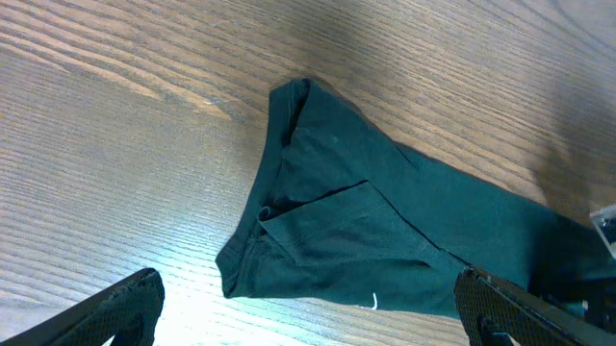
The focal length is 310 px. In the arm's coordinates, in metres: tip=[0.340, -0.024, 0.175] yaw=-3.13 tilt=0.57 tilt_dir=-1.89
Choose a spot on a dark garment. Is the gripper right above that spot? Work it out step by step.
Dark garment: pixel (369, 221)
Where the gripper would land: (266, 228)
Error right in the image ≈ 0.095 m
Error up in the image ≈ 0.005 m
Image right, in the arm's axes = (cos(yaw), sin(yaw)) = (cos(-3.13), sin(-3.13)) = (-1.000, -0.012)
Image up, in the arm's axes = (-sin(yaw), cos(yaw)) = (0.012, -1.000)
Move = error right · image right + error up · image up = 0.095 · (-1.000, -0.012) + 0.005 · (0.012, -1.000) = (-0.095, -0.006) m
Target = tip + move = (0.340, -0.024) + (-0.095, -0.006) = (0.245, -0.030) m
Distance to move = √((-0.095)² + (-0.006)²) = 0.095 m
Lined up (within 0.02 m)? 0.095 ≥ 0.02, so no
